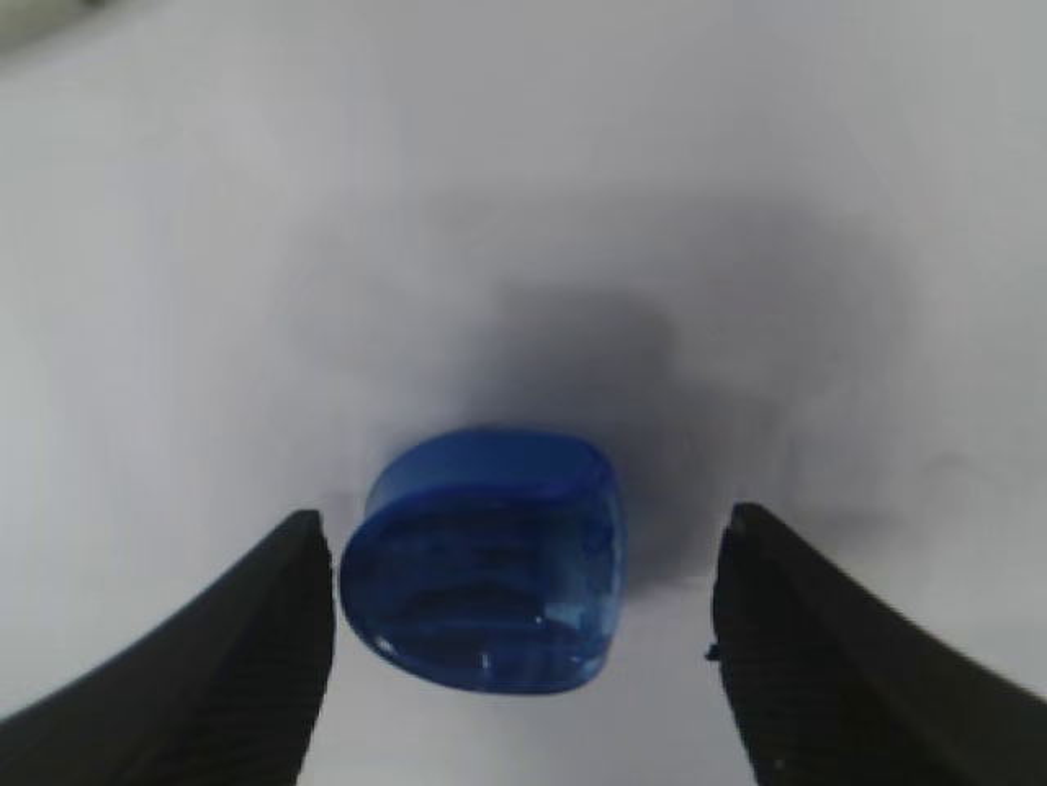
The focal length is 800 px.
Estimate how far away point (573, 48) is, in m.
0.105
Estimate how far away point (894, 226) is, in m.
0.111
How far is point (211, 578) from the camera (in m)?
0.142
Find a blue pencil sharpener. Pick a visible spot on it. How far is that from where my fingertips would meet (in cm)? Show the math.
Where the fingertips would meet: pixel (519, 530), depth ≈ 12.1 cm
Blue pencil sharpener: pixel (481, 580), depth ≈ 11.7 cm
Ahead = object depth − fingertip depth = 11.7 − 12.1 = -0.4 cm
Right of the fingertips ≈ -0.5 cm
Down from the fingertips ≈ 0.6 cm
Total distance = √(ahead² + right² + down²) = √((-0.4)² + (-0.5)² + 0.6²) = 0.9 cm
